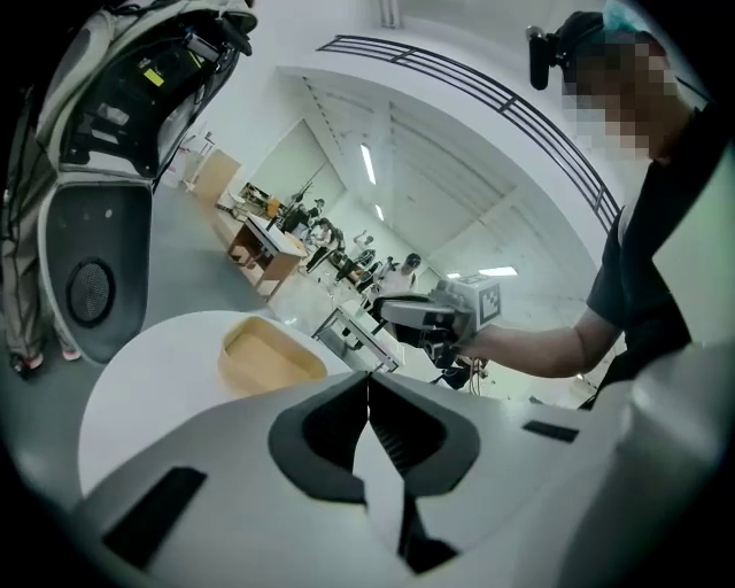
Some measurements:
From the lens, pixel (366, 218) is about 418.2cm away.
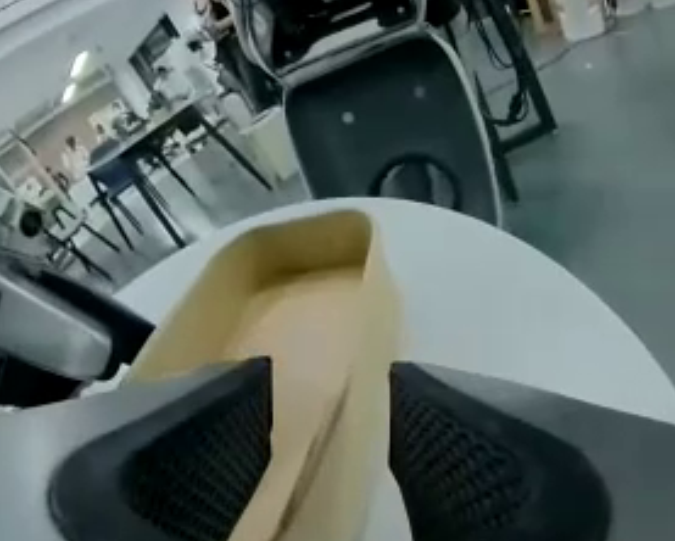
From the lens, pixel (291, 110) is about 58.4cm away.
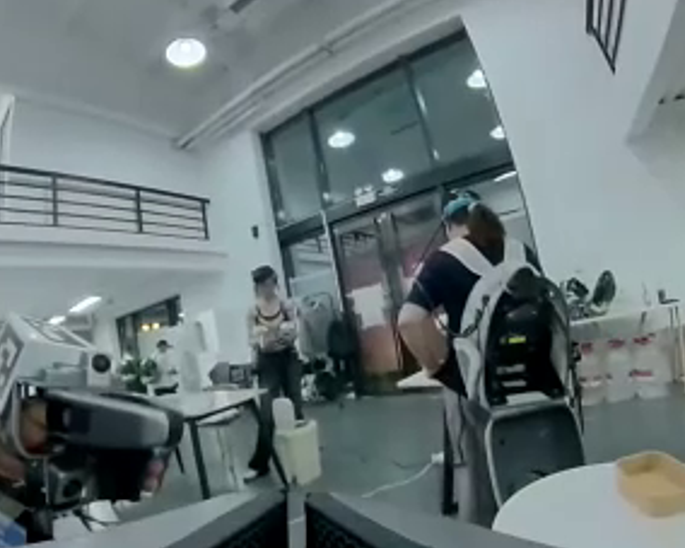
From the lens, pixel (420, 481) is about 207.2cm away.
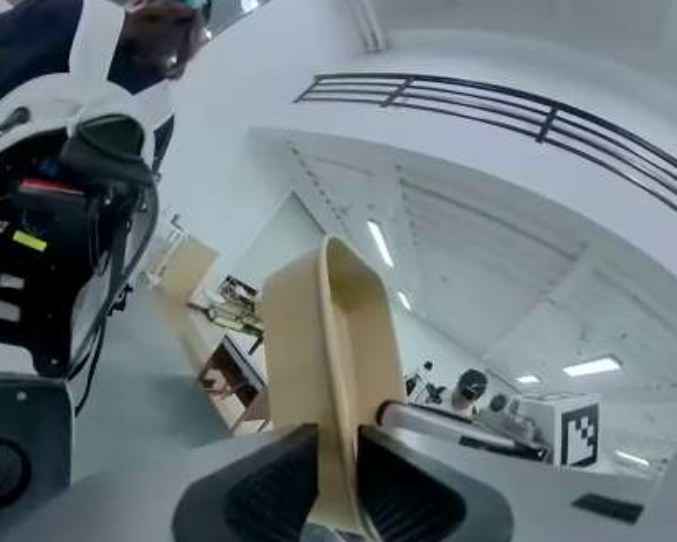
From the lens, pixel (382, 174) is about 270.5cm away.
